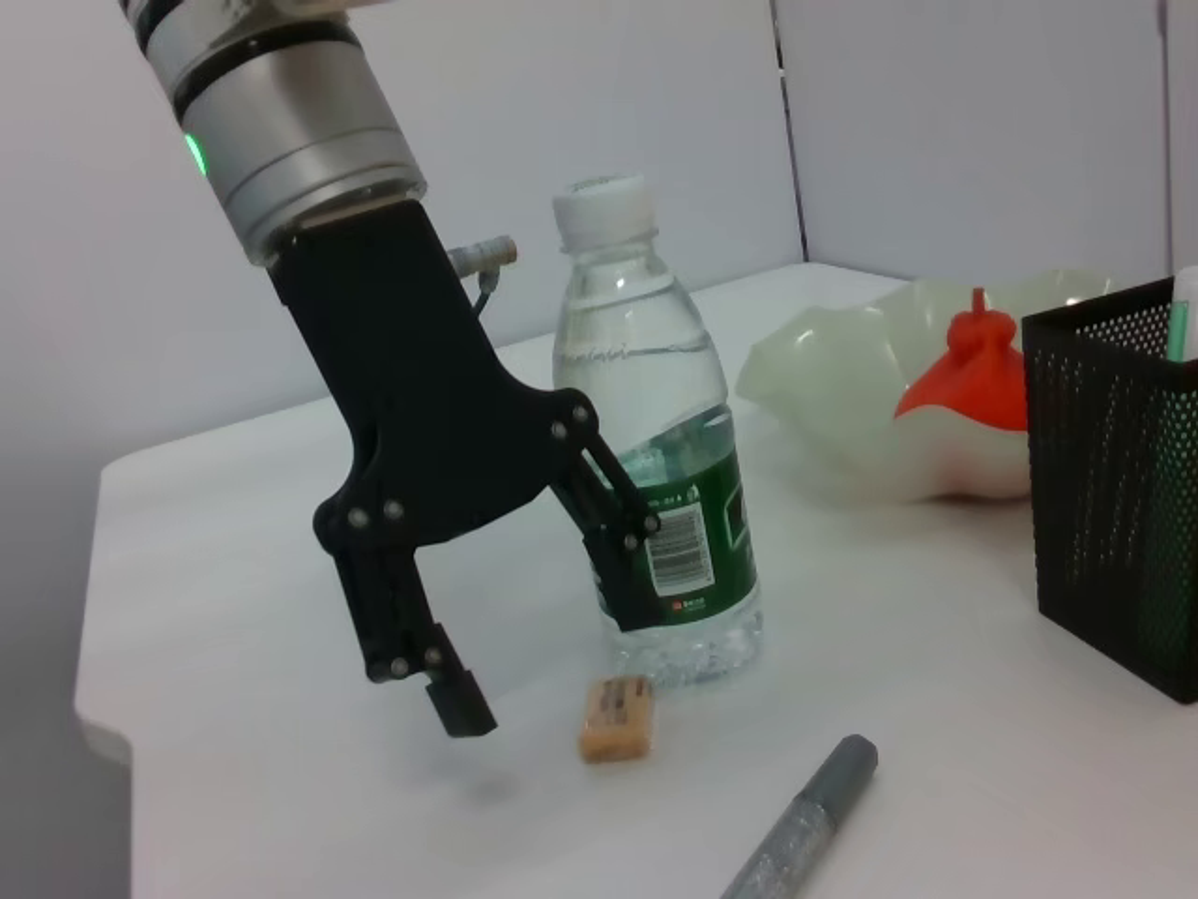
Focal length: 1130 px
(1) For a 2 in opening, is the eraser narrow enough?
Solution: Yes
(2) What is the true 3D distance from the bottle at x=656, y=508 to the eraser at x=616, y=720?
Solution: 2.8 in
